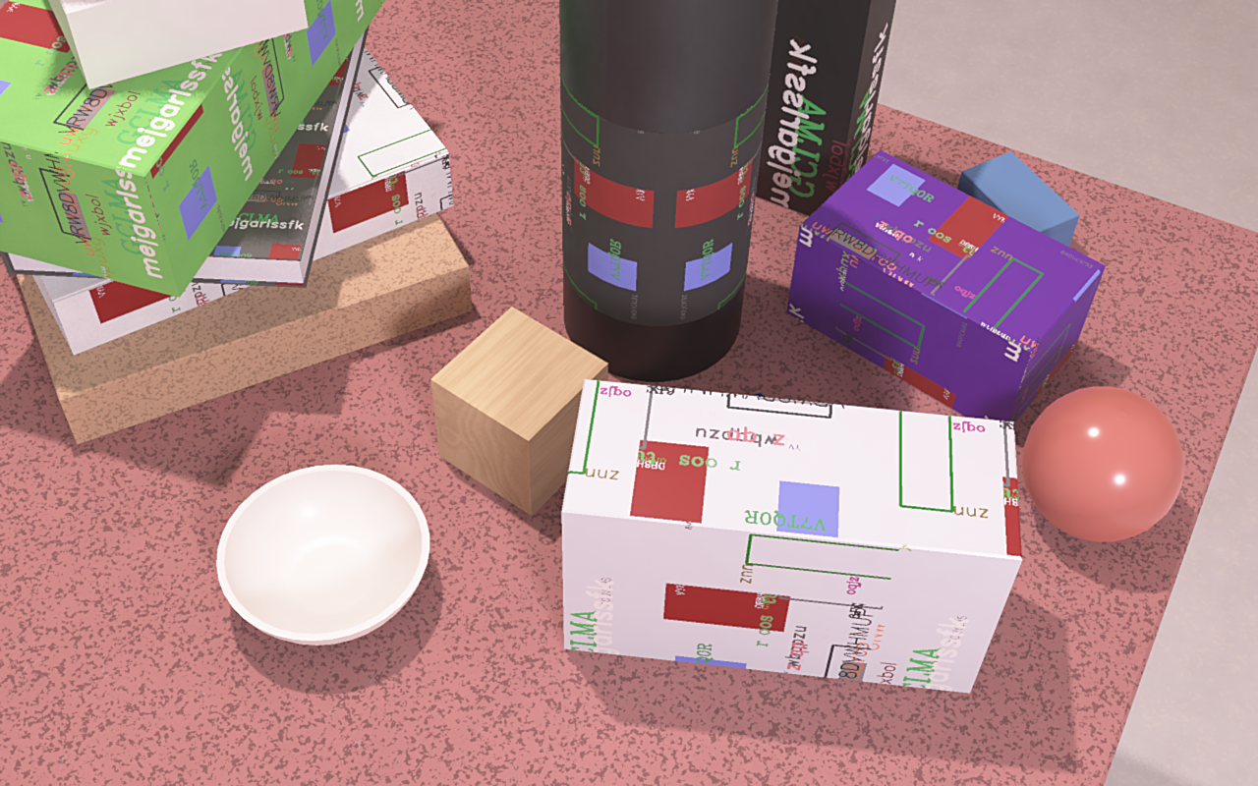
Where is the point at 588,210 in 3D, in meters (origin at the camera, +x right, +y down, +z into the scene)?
(-0.018, -0.079, 0.670)

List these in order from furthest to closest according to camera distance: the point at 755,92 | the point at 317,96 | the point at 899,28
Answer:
the point at 899,28 > the point at 317,96 > the point at 755,92

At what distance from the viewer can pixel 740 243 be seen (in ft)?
2.279

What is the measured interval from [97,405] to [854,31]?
385 millimetres

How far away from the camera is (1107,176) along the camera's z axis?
195.4 cm

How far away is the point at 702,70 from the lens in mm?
597

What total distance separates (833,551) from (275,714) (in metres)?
0.235

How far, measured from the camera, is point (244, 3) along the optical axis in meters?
0.632

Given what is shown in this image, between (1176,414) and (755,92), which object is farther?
(1176,414)

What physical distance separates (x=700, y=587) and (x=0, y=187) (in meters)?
0.326

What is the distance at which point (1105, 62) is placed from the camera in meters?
2.101

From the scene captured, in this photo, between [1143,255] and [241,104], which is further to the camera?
[1143,255]

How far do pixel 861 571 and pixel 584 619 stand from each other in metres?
0.118

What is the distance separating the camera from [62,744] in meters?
0.612

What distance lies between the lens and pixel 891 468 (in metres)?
0.583

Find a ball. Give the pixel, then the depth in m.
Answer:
[1103,464], 0.638 m

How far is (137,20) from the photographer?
0.614m

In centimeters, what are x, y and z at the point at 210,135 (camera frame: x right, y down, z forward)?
(-17.3, -10.7, 63.9)
